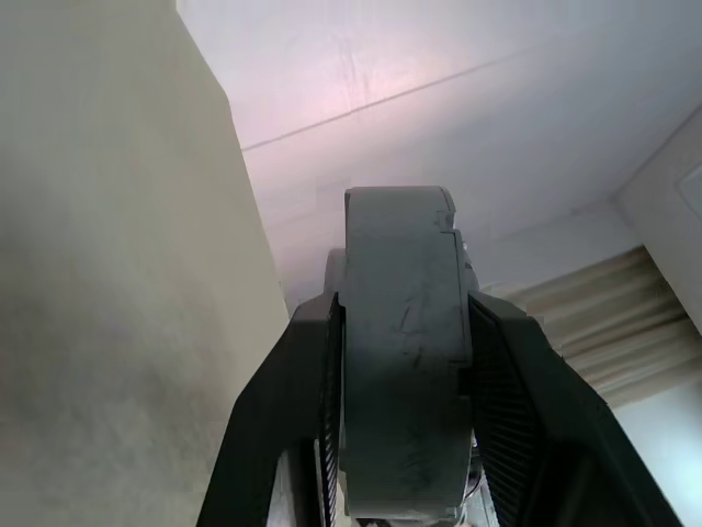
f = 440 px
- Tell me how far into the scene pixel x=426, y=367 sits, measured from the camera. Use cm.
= 8.7
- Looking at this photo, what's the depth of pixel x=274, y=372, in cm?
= 7.1
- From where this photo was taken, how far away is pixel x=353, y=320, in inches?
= 3.6
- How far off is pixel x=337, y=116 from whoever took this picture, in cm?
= 98.9
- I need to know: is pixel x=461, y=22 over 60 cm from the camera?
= Yes.
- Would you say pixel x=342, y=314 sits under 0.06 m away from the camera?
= No.
